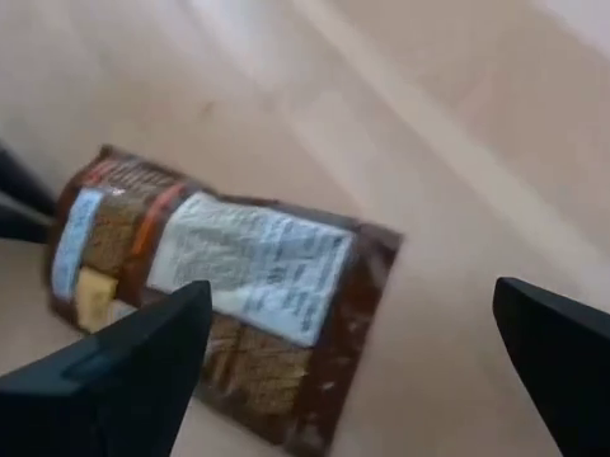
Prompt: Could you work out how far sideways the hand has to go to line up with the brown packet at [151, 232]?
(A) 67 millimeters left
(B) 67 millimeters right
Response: (A)

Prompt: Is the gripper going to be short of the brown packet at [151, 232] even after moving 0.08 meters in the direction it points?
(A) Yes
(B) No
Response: (B)

